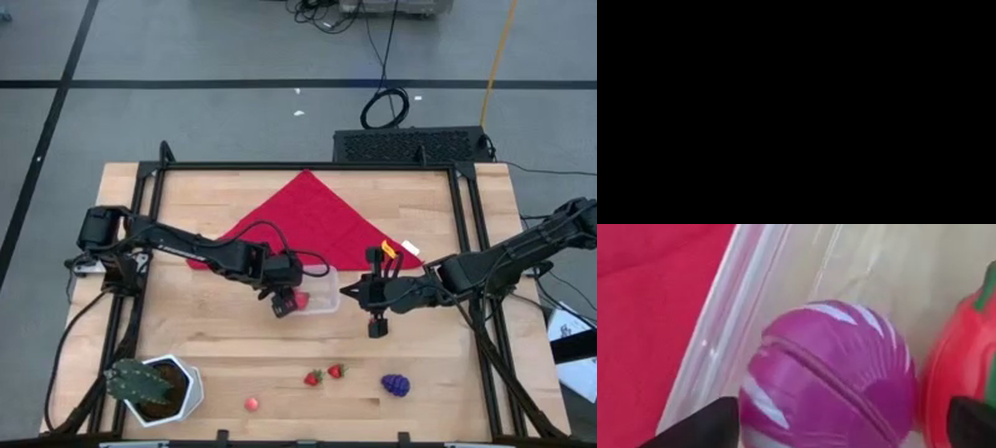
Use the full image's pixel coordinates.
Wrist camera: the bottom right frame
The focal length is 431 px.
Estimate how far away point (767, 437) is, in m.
0.10
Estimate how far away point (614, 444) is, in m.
0.14
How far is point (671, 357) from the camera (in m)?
0.15
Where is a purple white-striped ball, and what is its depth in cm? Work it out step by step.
Location: (829, 400)
Edge pixels: (750, 363), (906, 436)
Span in the image = √((906 − 750)² + (436 − 363)²) = 172 px
True span ≈ 4.5 cm
Distance from the camera = focal length × true span / span in the image = 431 × 4.5 / 172 = 11.3 cm
